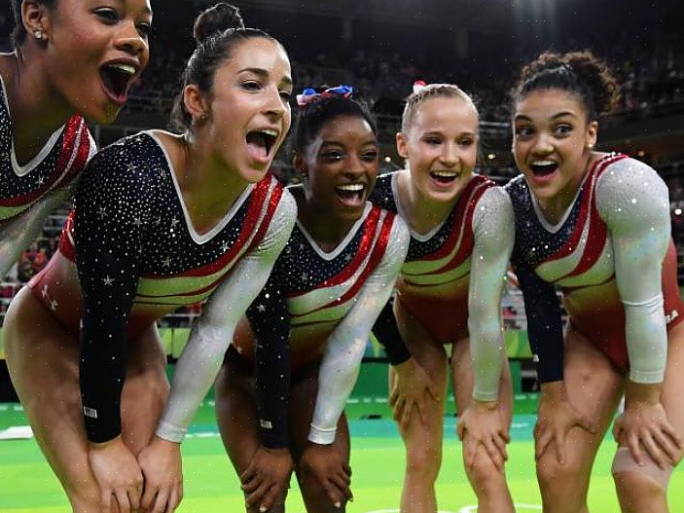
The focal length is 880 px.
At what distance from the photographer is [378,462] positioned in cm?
795

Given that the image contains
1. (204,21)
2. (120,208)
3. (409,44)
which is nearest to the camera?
(120,208)

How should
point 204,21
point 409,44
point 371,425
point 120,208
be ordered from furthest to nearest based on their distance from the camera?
point 409,44 > point 371,425 > point 204,21 > point 120,208

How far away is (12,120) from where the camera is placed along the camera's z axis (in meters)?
2.53

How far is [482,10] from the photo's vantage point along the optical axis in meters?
22.0

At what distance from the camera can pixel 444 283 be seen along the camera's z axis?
3976 millimetres

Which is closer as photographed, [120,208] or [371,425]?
[120,208]

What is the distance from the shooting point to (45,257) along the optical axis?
12546 mm

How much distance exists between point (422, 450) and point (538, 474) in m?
0.75

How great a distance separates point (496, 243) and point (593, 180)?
447 millimetres

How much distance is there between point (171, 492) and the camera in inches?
108

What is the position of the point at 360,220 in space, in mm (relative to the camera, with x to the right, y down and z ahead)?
(72, -142, 3471)

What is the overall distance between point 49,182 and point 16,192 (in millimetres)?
113

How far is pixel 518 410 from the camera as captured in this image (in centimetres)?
1353

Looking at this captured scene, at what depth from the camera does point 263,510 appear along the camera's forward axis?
3142mm

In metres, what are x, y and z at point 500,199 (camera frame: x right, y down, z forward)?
(0.64, -0.23, 3.59)

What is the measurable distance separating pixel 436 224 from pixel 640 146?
17.5 meters

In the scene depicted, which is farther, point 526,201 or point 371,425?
point 371,425

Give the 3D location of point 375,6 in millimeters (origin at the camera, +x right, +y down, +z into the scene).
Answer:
(802, -6081, 21448)

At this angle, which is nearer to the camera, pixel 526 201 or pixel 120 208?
pixel 120 208

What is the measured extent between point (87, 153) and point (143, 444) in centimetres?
97

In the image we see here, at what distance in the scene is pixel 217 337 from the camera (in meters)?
2.89

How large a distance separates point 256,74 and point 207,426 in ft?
28.9
